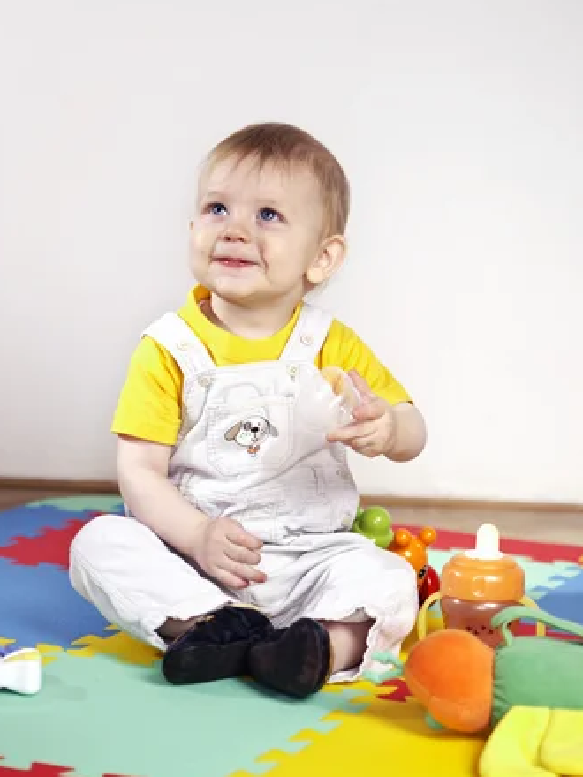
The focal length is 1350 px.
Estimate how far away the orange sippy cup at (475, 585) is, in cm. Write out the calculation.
Edges: (502, 551), (419, 640)
Physical size ≈ 11.7 cm
Apparent size = √((502 - 419)² + (640 - 551)²) = 122 px
Distance from the camera = focal length × physical size / apparent size = 1350 × 11.7 / 122 = 129.5 cm
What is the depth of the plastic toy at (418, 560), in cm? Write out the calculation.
Edges: (415, 532), (420, 604)
Physical size ≈ 8.6 cm
Apparent size = √((420 - 415)² + (604 - 532)²) = 72 px
Distance from the camera = focal length × physical size / apparent size = 1350 × 8.6 / 72 = 161.2 cm
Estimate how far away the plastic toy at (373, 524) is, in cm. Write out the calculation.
Edges: (378, 505), (378, 547)
Physical size ≈ 5.0 cm
Apparent size = 547 - 505 = 42 px
Distance from the camera = focal length × physical size / apparent size = 1350 × 5.0 / 42 = 160.7 cm
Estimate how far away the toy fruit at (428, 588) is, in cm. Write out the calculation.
Edges: (428, 565), (420, 606)
Physical size ≈ 4.8 cm
Apparent size = √((428 - 420)² + (606 - 565)²) = 42 px
Distance from the camera = focal length × physical size / apparent size = 1350 × 4.8 / 42 = 154.3 cm
